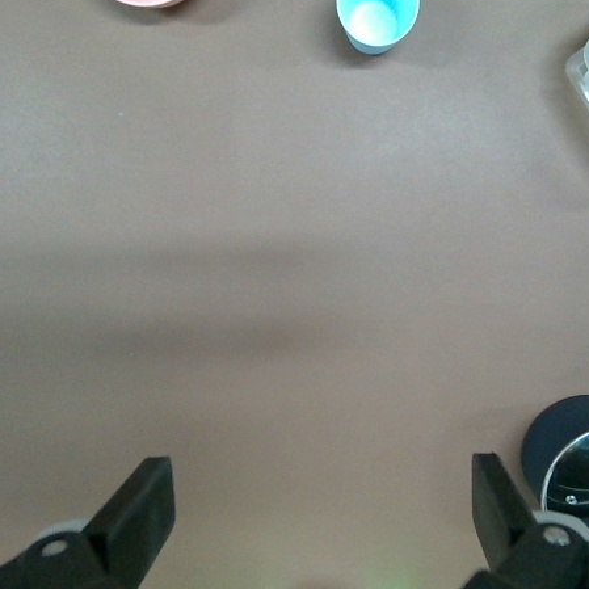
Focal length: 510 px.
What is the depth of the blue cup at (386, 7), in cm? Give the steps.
Actual span ~ 8.1 cm
Opposite edges: (337, 7), (419, 7)
Apparent span = 419 - 337 = 82 px
Distance from the camera = focal length * actual span / apparent span = 510 * 8.1 / 82 = 50.4 cm
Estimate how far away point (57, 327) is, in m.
0.601
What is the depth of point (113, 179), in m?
0.569
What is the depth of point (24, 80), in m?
0.547
